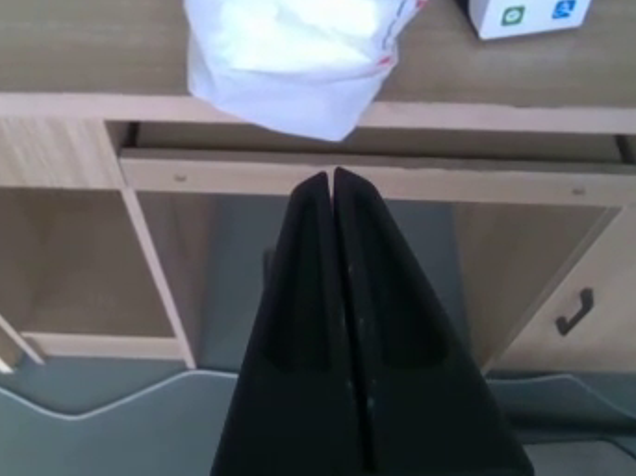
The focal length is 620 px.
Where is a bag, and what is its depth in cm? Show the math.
Position in the image: (280, 2)
Edges: (184, 7), (419, 7)
Apparent span = 419 - 184 = 235 px
Real span ≈ 16.6 cm
Distance from the camera = focal length · real span / apparent span = 620 · 16.6 / 235 = 43.8 cm
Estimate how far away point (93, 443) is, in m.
1.064
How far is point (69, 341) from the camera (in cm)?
106.7
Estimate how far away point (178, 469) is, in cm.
103.6
